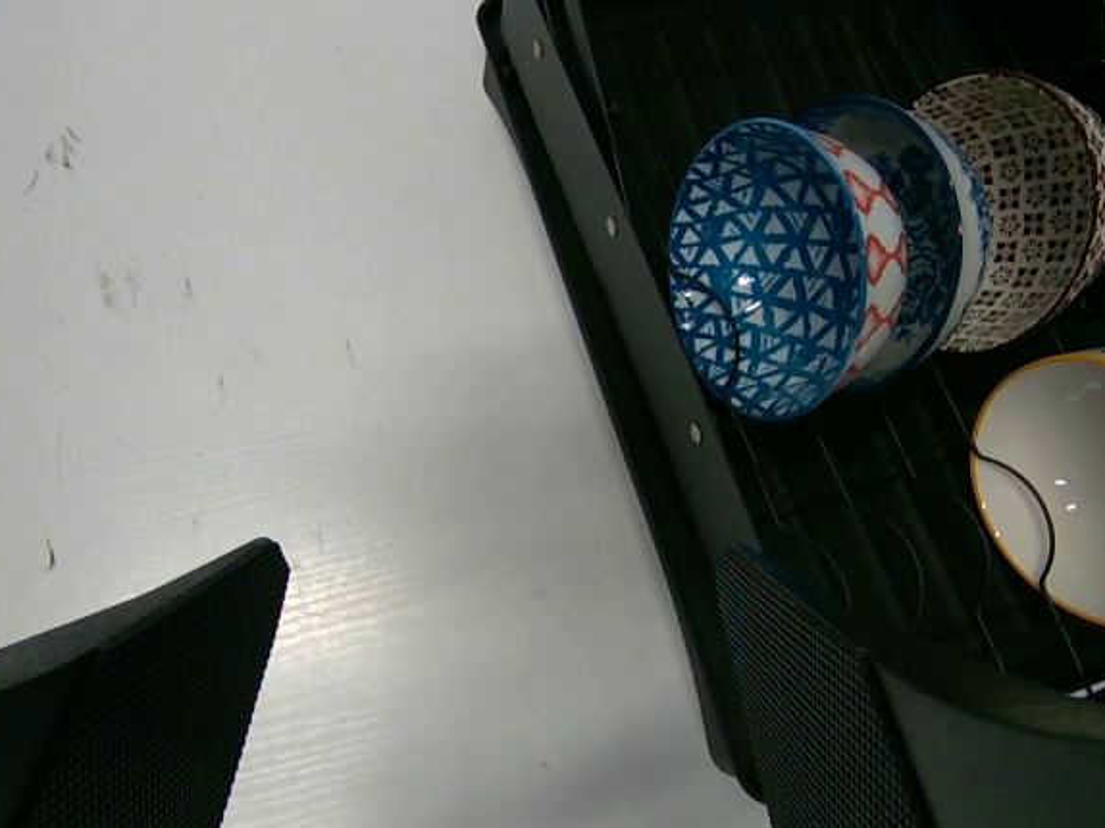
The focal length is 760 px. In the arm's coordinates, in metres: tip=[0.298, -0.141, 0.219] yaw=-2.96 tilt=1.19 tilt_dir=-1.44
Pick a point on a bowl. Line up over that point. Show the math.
Bowl: pixel (1063, 422)
Going straight down, the gripper lands at: (455, 640)
Gap right in the picture ≈ 0.250 m
Gap up in the picture ≈ 0.088 m
Picture right, in the arm's axes = (cos(yaw), sin(yaw)) = (cos(-2.96), sin(-2.96)) = (-0.984, -0.181)
Picture up, in the arm's axes = (-sin(yaw), cos(yaw)) = (0.181, -0.984)
Move = gap right × picture right + gap up × picture up = 0.250 × (-0.984, -0.181) + 0.088 × (0.181, -0.984) = (-0.230, -0.132) m
Goal = tip + move = (0.298, -0.141) + (-0.230, -0.132) = (0.068, -0.273) m
Length of the move = √((-0.230)² + (-0.132)²) = 0.265 m
Lined up already (within 0.02 m)? 0.265 ≥ 0.02, so no
